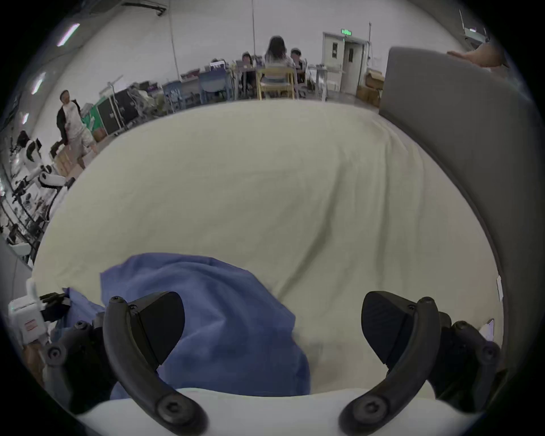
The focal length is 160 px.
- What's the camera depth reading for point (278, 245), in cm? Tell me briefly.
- Looks like 22.5 centimetres.
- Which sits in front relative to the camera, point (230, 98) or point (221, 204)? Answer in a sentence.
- Point (221, 204) is closest.
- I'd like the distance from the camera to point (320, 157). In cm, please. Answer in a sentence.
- I'd say 36.7 centimetres.
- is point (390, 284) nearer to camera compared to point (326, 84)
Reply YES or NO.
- YES
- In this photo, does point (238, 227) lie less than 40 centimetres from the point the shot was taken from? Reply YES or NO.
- YES
